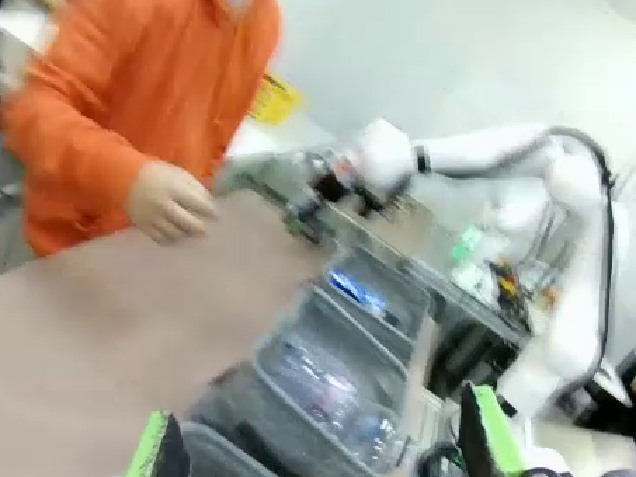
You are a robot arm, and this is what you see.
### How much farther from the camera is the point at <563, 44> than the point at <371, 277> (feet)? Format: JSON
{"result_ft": 5.6}

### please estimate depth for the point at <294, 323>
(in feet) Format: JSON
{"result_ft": 2.4}

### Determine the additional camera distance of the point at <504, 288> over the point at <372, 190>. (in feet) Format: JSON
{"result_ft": 3.3}

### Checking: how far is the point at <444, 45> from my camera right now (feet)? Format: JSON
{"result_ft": 10.1}

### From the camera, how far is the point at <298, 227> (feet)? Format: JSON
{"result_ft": 4.0}

